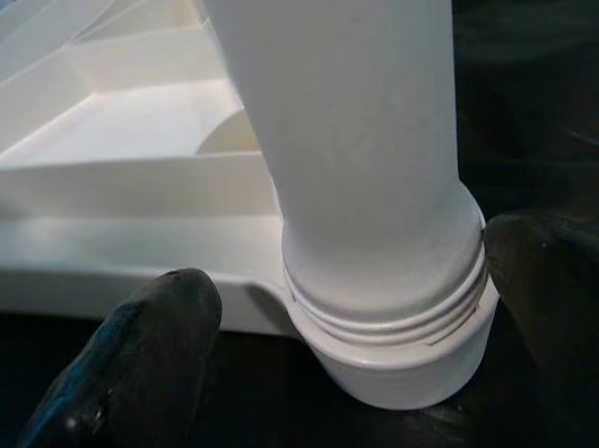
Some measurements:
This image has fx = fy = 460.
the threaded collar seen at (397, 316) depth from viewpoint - 3.8 inches
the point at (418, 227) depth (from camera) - 3.7 inches
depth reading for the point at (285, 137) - 3.1 inches
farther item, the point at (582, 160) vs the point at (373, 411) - the point at (582, 160)
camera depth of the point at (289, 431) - 5.0 inches
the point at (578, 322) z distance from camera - 2.7 inches
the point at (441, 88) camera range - 3.0 inches
